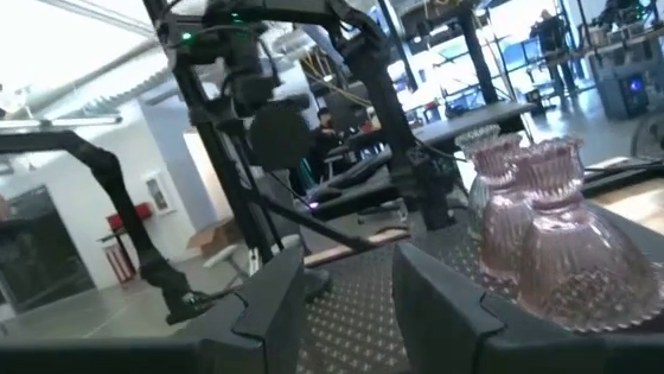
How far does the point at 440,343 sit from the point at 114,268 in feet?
19.874

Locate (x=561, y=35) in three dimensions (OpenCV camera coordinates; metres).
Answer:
(2.589, -1.714, 4.439)

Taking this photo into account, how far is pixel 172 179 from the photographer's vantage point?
17.301 ft

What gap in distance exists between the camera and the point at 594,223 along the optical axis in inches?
7.96

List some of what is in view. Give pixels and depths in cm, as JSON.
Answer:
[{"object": "pinkish ribbed cups", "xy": [556, 234], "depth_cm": 20.3}]

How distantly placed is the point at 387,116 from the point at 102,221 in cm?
553.5

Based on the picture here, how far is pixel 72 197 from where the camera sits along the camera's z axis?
502.0cm

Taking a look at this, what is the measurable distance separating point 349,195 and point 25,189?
18.133 feet

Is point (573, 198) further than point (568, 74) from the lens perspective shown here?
No

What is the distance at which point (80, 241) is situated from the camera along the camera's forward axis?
16.474ft

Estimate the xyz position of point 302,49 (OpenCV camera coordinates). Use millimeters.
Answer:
(-400, -1852, 5180)

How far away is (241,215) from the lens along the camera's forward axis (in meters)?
0.773

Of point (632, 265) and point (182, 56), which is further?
point (182, 56)

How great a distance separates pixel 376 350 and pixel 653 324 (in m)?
0.142

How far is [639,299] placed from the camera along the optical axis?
0.189m

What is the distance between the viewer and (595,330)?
19.0cm

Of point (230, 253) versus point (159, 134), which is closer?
point (230, 253)

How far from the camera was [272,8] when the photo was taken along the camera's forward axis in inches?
22.69
